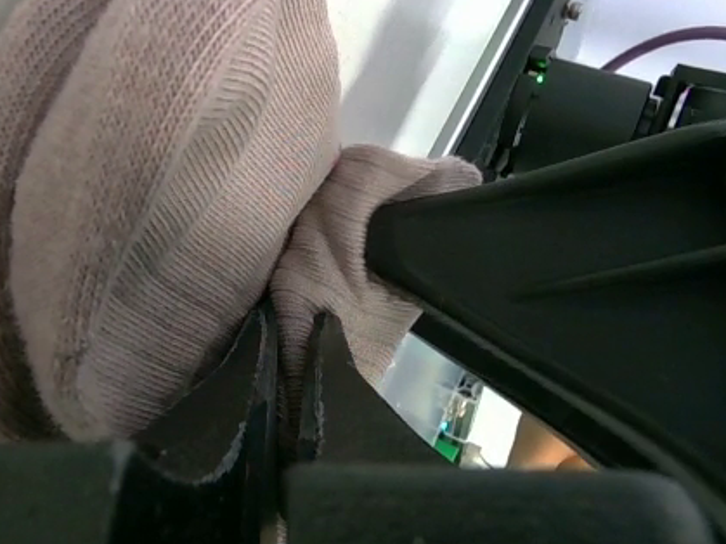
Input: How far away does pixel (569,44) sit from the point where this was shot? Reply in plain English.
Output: Close to 57.0 cm.
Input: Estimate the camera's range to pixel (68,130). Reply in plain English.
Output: Maybe 7.1 cm.
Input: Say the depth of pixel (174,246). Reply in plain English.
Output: Pixel (174,246) sits about 9.5 cm away.
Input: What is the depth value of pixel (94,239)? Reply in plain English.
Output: The depth is 7.5 cm.
